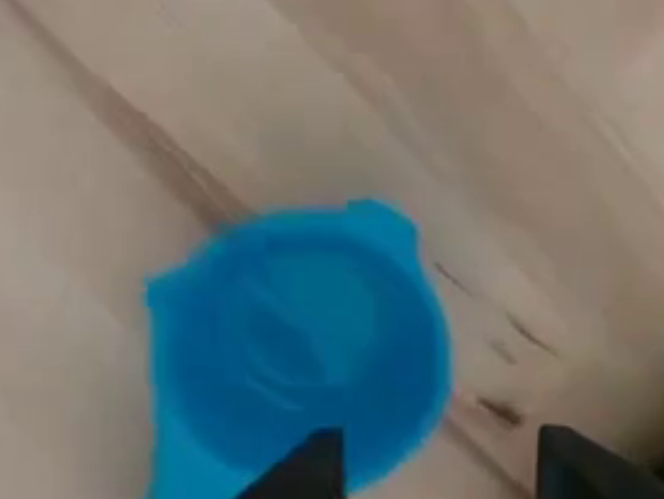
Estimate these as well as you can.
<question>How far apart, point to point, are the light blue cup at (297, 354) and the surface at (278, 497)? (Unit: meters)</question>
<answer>roughly 0.125 meters</answer>
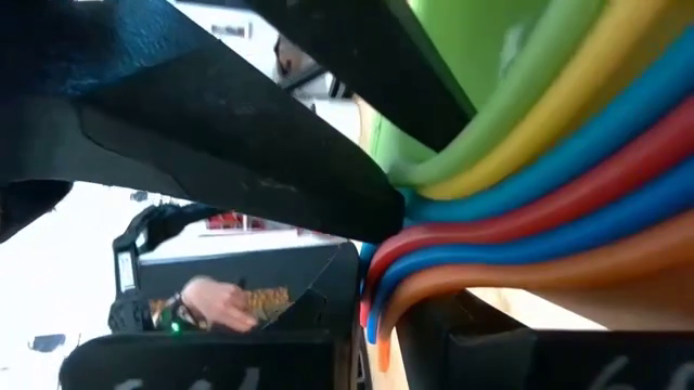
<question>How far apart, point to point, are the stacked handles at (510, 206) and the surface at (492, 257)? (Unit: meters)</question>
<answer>roughly 0.011 meters</answer>
